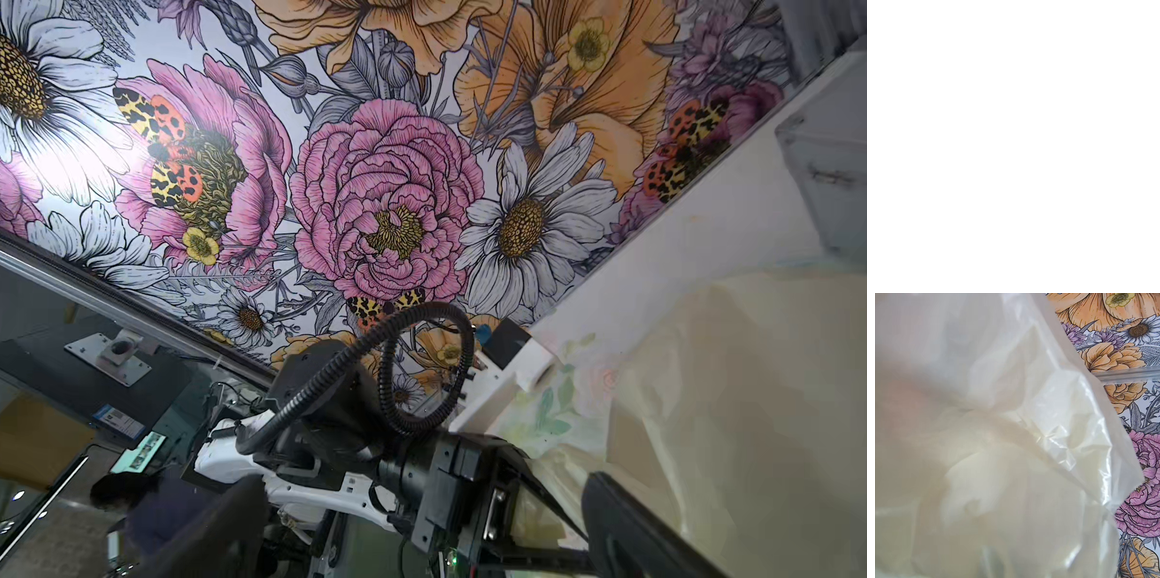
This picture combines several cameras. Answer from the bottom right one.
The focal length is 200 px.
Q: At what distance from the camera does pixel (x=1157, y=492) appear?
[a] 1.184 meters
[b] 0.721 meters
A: [b] 0.721 meters
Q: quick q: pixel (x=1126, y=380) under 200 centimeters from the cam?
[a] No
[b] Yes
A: [b] Yes
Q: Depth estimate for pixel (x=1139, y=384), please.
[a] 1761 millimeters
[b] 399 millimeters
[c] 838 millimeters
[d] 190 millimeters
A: [c] 838 millimeters
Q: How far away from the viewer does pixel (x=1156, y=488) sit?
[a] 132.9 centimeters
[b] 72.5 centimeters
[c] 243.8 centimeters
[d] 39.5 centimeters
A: [b] 72.5 centimeters
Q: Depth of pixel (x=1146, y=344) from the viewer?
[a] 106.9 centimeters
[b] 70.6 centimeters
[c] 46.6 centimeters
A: [b] 70.6 centimeters
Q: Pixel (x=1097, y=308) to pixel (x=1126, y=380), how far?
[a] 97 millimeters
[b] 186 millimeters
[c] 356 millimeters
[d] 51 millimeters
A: [c] 356 millimeters
